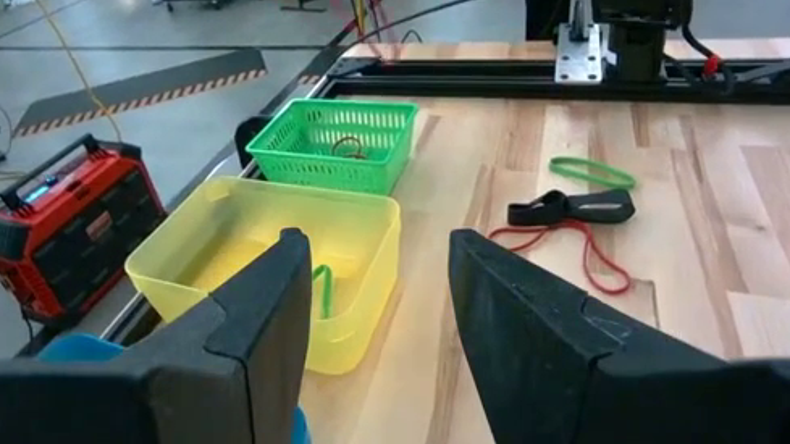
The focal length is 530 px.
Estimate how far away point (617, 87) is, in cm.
58.6
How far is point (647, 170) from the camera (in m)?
0.482
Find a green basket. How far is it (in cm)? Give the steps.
Position in the image: (373, 131)
Edges: (260, 133), (410, 150)
Apparent span = √((410 − 260)² + (150 − 133)²) = 151 px
Physical span ≈ 15.5 cm
Depth = focal length × physical span ÷ apparent span = 530 × 15.5 ÷ 151 = 54.4 cm
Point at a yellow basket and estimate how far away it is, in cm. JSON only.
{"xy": [223, 226], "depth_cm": 48.3}
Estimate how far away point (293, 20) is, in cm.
377.5
